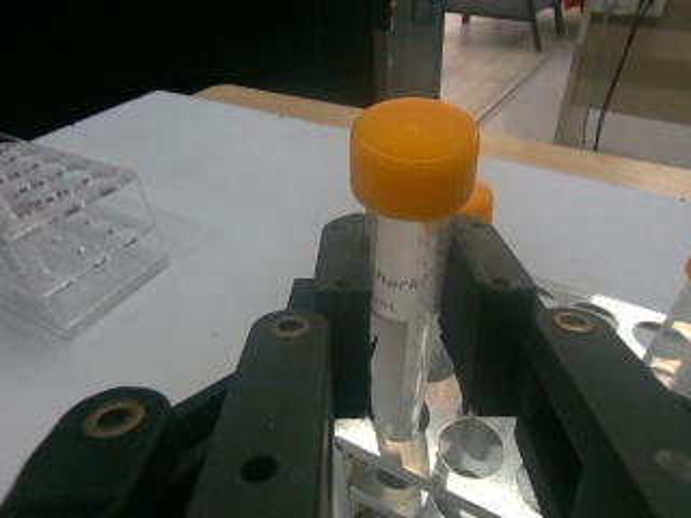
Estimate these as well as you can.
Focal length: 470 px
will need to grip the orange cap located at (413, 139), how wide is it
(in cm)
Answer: 1.8 centimetres.
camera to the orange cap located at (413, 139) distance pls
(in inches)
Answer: 2.6 inches.
